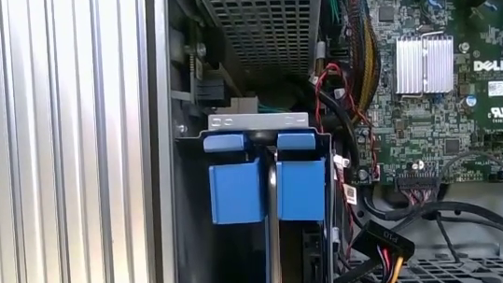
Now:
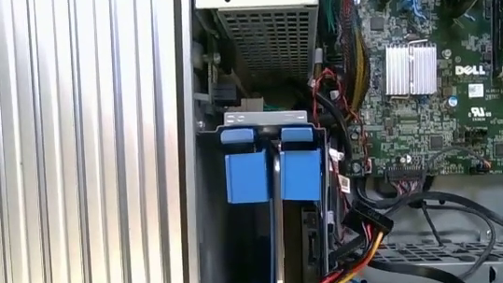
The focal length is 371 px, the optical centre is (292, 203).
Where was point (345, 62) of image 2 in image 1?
[352, 56]
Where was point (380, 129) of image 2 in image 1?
[389, 132]
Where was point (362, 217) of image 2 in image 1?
[377, 240]
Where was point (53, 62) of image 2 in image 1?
[28, 57]
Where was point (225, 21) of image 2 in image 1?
[210, 5]
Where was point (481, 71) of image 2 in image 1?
[502, 67]
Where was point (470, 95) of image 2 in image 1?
[490, 94]
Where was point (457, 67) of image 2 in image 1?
[476, 63]
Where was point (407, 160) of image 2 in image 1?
[419, 166]
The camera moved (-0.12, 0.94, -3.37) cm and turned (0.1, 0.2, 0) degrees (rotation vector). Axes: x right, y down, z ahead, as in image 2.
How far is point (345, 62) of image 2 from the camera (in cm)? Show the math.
Match in image 1: (352, 56)
Lens distortion: small
Corrected for the turn = (352, 56) rotated by (-0.1, -0.2, 0) degrees = (351, 57)
Disparity in x = 351 − 345 = 6 px, too small to triangulate
Estimated depth ≈ 26.7 cm
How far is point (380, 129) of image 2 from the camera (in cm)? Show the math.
Match in image 1: (389, 132)
Lens distortion: small
Corrected for the turn = (389, 132) rotated by (-0.1, -0.2, 0) degrees = (388, 133)
Disparity in x = 388 − 380 = 8 px, too small to triangulate
Estimated depth ≈ 33.0 cm
